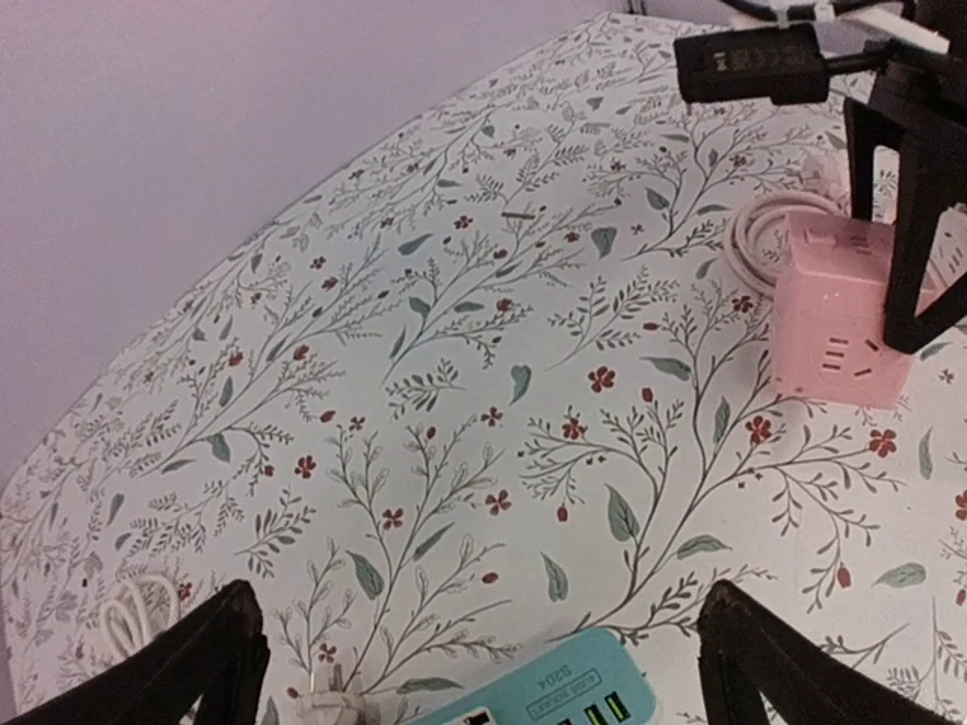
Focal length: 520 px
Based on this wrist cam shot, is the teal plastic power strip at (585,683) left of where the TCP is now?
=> no
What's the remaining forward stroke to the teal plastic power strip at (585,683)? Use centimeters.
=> 4.2
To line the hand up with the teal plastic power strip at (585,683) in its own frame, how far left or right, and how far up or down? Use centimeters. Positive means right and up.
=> [4.2, -10.8]
